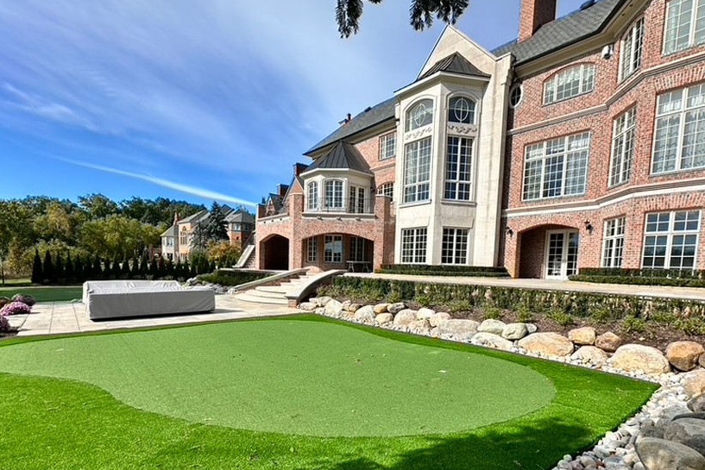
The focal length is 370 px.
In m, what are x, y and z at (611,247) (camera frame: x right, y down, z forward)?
(9.84, 0.53, 13.58)

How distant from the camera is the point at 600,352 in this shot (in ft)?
21.7

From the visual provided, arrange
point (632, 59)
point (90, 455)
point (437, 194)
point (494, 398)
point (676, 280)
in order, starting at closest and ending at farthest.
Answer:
point (90, 455) < point (494, 398) < point (676, 280) < point (632, 59) < point (437, 194)

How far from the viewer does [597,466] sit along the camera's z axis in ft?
9.64

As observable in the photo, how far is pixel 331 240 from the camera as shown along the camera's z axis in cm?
2304

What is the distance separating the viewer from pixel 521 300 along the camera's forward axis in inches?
358

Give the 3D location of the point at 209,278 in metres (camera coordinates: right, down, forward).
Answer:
(-8.33, 2.63, 21.90)

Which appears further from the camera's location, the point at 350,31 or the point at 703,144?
the point at 703,144

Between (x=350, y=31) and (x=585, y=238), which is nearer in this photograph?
(x=350, y=31)

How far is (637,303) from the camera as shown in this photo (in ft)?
24.0

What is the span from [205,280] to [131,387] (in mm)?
17716

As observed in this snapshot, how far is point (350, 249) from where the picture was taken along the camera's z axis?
77.2 ft

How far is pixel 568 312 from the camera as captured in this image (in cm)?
826

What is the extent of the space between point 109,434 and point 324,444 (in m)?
2.04

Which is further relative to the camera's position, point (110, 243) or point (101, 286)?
point (110, 243)

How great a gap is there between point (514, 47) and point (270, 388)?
2121 cm

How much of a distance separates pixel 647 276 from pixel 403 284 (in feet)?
25.0

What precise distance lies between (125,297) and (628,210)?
53.1 ft

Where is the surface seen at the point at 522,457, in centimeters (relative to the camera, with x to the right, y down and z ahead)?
(150, 196, 303)

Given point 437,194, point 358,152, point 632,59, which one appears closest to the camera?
point 632,59

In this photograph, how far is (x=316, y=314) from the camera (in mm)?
12408

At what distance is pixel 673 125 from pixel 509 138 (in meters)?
7.20

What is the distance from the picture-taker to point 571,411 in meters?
4.10
